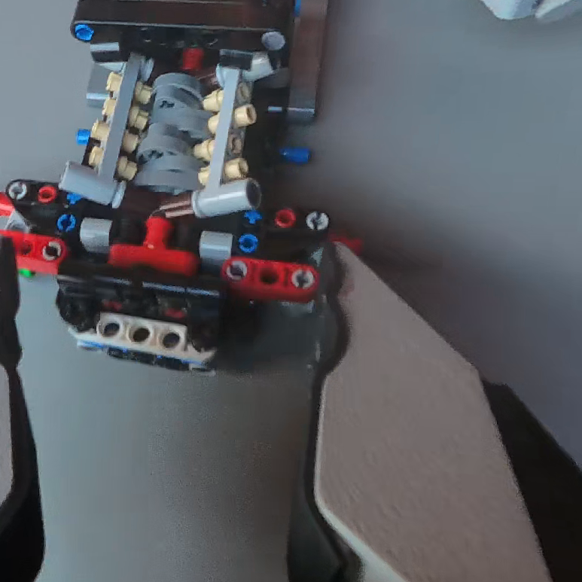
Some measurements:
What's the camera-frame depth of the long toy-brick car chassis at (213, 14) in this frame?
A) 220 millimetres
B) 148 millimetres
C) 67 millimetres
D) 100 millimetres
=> B
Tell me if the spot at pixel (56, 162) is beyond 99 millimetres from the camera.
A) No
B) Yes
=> B
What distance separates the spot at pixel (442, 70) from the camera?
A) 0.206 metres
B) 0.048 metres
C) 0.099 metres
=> A
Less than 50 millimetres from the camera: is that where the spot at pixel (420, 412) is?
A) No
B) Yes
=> A
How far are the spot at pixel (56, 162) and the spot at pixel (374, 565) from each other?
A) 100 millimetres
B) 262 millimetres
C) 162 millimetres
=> C
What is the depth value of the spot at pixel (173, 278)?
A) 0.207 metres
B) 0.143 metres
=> B
